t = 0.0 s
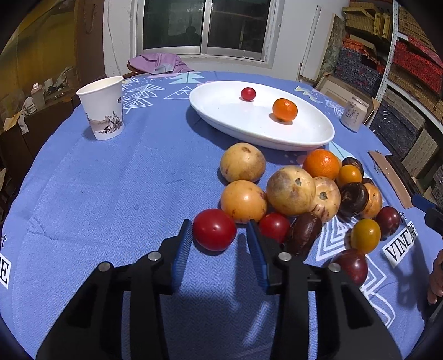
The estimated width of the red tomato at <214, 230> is 3.1 cm.
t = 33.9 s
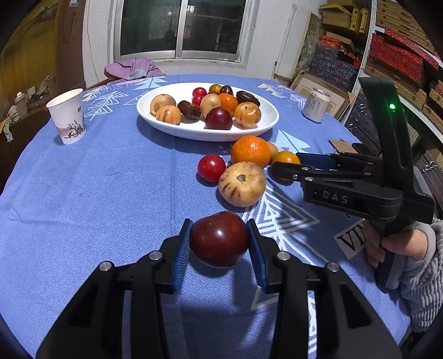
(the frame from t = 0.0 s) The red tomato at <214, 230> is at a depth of 11.1 cm.
